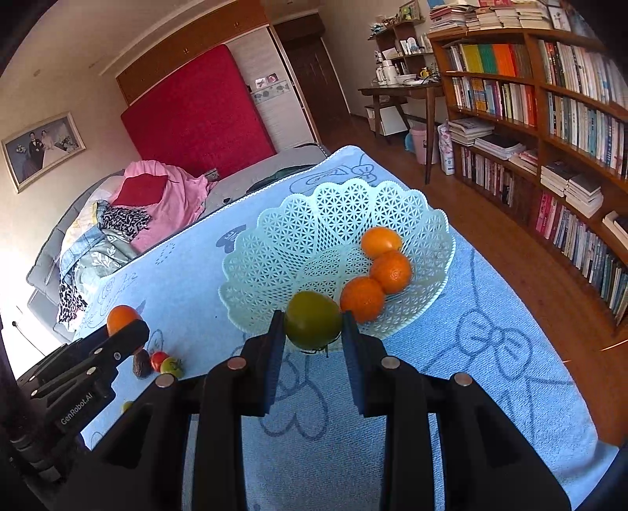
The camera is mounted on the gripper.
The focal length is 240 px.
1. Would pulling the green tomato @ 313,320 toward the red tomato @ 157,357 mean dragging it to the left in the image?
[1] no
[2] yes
2
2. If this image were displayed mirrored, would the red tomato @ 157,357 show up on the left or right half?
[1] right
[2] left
1
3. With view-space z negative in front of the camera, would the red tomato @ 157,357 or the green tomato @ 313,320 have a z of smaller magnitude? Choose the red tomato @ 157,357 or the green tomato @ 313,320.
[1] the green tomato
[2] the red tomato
1
